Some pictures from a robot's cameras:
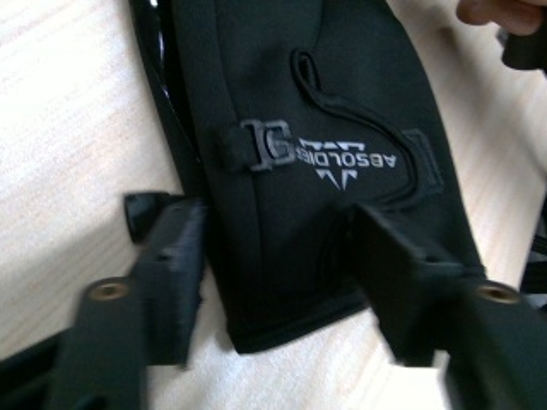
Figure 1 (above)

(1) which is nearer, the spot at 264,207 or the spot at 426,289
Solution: the spot at 426,289
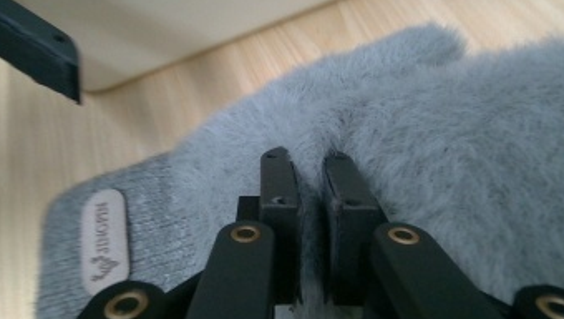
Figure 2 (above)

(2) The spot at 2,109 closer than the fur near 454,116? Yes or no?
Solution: no
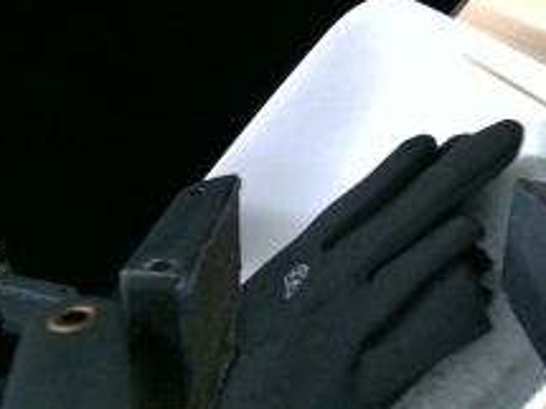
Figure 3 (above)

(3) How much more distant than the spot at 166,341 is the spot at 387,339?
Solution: about 10.0 centimetres
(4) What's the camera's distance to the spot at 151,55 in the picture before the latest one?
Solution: about 22.0 centimetres
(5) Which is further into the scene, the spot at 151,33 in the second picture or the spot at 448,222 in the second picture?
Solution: the spot at 151,33 in the second picture
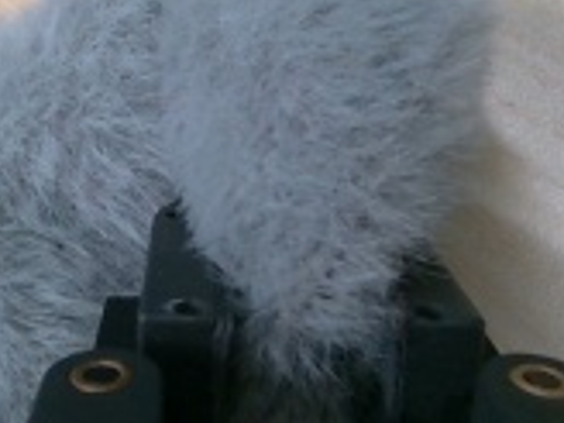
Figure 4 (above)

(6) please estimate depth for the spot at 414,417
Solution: about 7.6 centimetres
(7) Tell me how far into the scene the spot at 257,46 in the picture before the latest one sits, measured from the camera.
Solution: about 89.8 centimetres
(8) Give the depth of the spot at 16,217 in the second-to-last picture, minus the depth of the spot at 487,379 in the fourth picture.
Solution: 86.9 centimetres
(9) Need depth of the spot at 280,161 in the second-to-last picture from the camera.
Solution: about 29.9 centimetres
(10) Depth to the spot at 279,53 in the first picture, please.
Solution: about 11.6 centimetres
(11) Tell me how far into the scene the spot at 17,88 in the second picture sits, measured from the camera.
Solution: about 25.2 centimetres
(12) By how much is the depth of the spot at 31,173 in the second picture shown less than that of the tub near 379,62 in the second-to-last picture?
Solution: 5.1 centimetres
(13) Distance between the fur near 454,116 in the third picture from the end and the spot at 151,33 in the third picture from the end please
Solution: about 16.4 centimetres
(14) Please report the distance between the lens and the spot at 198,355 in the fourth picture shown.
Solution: about 7.4 centimetres
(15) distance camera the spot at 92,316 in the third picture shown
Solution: about 6.9 centimetres
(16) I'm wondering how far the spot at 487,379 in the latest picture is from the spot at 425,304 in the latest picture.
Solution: about 1.0 centimetres
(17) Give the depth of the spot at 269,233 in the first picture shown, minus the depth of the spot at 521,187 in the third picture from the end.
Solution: -2.1 centimetres
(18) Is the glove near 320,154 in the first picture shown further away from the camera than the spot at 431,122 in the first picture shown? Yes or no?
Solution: no
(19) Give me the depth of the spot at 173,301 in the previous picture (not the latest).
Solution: about 7.1 centimetres
